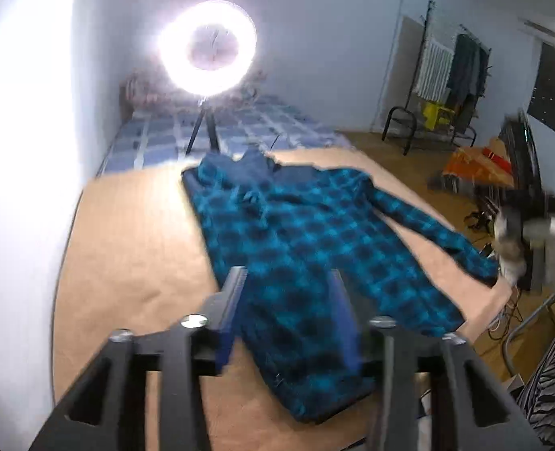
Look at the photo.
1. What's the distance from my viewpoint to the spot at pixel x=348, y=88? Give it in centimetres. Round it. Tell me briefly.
The range from the camera to the spot at pixel x=348, y=88 is 201 centimetres.
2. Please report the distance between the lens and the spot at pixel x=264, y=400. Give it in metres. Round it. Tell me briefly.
The depth of the spot at pixel x=264, y=400 is 0.27 metres.
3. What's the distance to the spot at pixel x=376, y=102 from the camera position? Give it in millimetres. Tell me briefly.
The depth of the spot at pixel x=376, y=102 is 2198 millimetres.
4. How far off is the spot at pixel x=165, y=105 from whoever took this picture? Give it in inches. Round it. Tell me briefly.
The distance from the camera to the spot at pixel x=165, y=105 is 44 inches.
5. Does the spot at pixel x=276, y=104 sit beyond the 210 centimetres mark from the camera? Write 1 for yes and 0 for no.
0
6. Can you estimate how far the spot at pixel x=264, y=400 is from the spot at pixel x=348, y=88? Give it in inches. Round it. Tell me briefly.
From the spot at pixel x=348, y=88 to the spot at pixel x=264, y=400 it is 95 inches.
